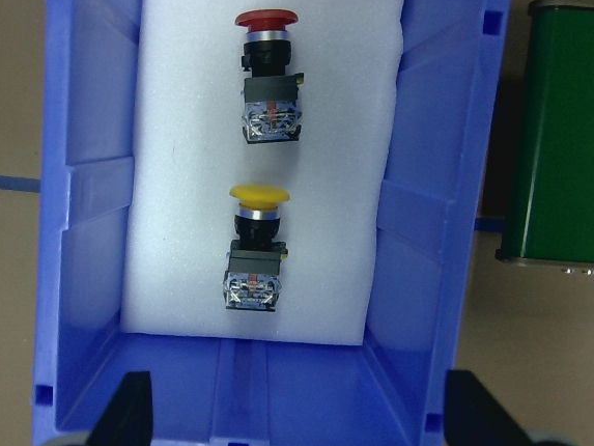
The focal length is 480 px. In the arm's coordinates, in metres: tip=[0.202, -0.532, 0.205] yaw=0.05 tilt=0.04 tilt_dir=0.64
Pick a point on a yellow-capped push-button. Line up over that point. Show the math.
Yellow-capped push-button: at (257, 251)
Spot straight below the gripper: (278, 278)
Error right in the picture ≈ -0.013 m
Error up in the picture ≈ 0.018 m
Picture right, in the arm's axes = (cos(yaw), sin(yaw)) = (cos(0.05), sin(0.05)) = (0.999, 0.050)
Picture up, in the arm's axes = (-sin(yaw), cos(yaw)) = (-0.050, 0.999)
Move = error right × picture right + error up × picture up = -0.013 × (0.999, 0.050) + 0.018 × (-0.050, 0.999) = (-0.014, 0.017) m
New position = tip + move = (0.202, -0.532) + (-0.014, 0.017) = (0.188, -0.515) m
Length of the move = √((-0.014)² + 0.017²) = 0.022 m
Lined up before the move (within 0.02 m)? 0.022 ≥ 0.02, so no
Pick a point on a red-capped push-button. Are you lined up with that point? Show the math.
Red-capped push-button: at (269, 74)
Spot straight below the gripper: (278, 278)
Error right in the picture ≈ -0.005 m
Error up in the picture ≈ 0.126 m
Picture right, in the arm's axes = (cos(yaw), sin(yaw)) = (cos(0.05), sin(0.05)) = (0.999, 0.050)
Picture up, in the arm's axes = (-sin(yaw), cos(yaw)) = (-0.050, 0.999)
Move = error right × picture right + error up × picture up = -0.005 × (0.999, 0.050) + 0.126 × (-0.050, 0.999) = (-0.011, 0.126) m
New position = tip + move = (0.202, -0.532) + (-0.011, 0.126) = (0.191, -0.406) m
Length of the move = √((-0.011)² + 0.126²) = 0.126 m
Lined up (within 0.02 m)? 0.126 ≥ 0.02, so no
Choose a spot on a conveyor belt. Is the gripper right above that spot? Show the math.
Conveyor belt: at (553, 114)
Spot straight below the gripper: (278, 278)
Error right in the picture ≈ 0.165 m
Error up in the picture ≈ 0.099 m
Picture right, in the arm's axes = (cos(yaw), sin(yaw)) = (cos(0.05), sin(0.05)) = (0.999, 0.050)
Picture up, in the arm's axes = (-sin(yaw), cos(yaw)) = (-0.050, 0.999)
Move = error right × picture right + error up × picture up = 0.165 × (0.999, 0.050) + 0.099 × (-0.050, 0.999) = (0.160, 0.107) m
New position = tip + move = (0.202, -0.532) + (0.160, 0.107) = (0.362, -0.425) m
Length of the move = √(0.160² + 0.107²) = 0.192 m
Lined up (within 0.02 m)? 0.192 ≥ 0.02, so no
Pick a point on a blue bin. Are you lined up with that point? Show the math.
Blue bin: at (86, 270)
Spot straight below the gripper: (278, 278)
Error right in the picture ≈ -0.106 m
Error up in the picture ≈ 0.017 m
Picture right, in the arm's axes = (cos(yaw), sin(yaw)) = (cos(0.05), sin(0.05)) = (0.999, 0.050)
Picture up, in the arm's axes = (-sin(yaw), cos(yaw)) = (-0.050, 0.999)
Move = error right × picture right + error up × picture up = -0.106 × (0.999, 0.050) + 0.017 × (-0.050, 0.999) = (-0.107, 0.012) m
New position = tip + move = (0.202, -0.532) + (-0.107, 0.012) = (0.095, -0.520) m
Length of the move = √((-0.107)² + 0.012²) = 0.108 m
Lined up (within 0.02 m)? 0.108 ≥ 0.02, so no
